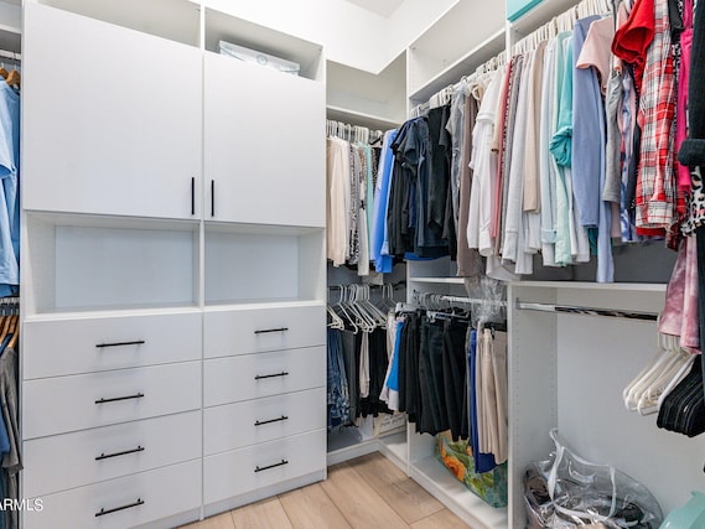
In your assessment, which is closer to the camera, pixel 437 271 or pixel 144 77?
pixel 144 77

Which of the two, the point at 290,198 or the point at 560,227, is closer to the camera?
the point at 560,227

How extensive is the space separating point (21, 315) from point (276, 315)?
0.96 meters

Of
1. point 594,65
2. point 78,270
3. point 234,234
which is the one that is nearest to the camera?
point 594,65

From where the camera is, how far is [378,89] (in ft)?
7.94

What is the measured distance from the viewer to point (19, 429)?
1.24 metres

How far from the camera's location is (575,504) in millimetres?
1254

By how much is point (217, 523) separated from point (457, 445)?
1189 millimetres

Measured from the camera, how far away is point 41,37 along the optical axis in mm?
1308

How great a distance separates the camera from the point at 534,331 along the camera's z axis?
145cm

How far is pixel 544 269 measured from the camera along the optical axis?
1.43 meters

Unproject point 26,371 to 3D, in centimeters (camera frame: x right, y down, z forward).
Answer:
(-120, 39, 126)

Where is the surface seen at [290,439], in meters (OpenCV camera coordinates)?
(-0.31, 0.88, 1.75)

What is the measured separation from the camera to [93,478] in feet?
4.43

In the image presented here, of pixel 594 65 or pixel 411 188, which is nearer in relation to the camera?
pixel 594 65

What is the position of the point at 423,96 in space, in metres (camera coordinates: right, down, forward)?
(0.40, -0.95, 1.96)

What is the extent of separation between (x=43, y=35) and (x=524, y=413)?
240 cm

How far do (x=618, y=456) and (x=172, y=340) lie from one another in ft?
6.16

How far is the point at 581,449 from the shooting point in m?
1.47

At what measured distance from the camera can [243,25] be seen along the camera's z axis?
1.73 m

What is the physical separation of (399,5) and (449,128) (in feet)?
4.33

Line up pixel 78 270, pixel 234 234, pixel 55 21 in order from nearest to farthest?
pixel 55 21 → pixel 78 270 → pixel 234 234

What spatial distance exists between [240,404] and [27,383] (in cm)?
79
